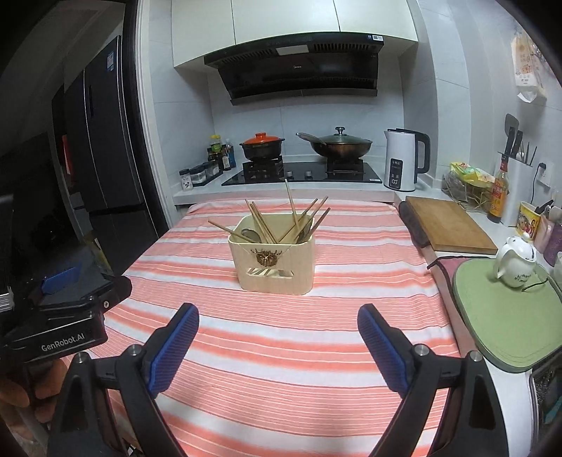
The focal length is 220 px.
Question: Looking at this photo, what's the depth of the stove @ (302, 176) in millimeters? Return JSON.
Answer: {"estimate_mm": 997}

Question: The orange lid @ (258, 139) vs the white kettle @ (404, 163): is the first one nearer the camera? Return JSON.
Answer: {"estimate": false}

Question: Please give distance of the spot at (397, 336) from the orange lid @ (258, 139). [millimeters] Return JSON.
Answer: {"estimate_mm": 1136}

Question: How far does the wok @ (339, 146) lie from the point of view of this shot in millimeters? Return JSON.
Answer: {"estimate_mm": 880}

Question: Does the wooden board @ (446, 225) sit beyond the 300 millimetres mark from the camera? Return JSON.
Answer: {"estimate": true}

Question: The spot at (397, 336) — depth in millimeters? Return JSON.
Answer: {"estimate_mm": 83}

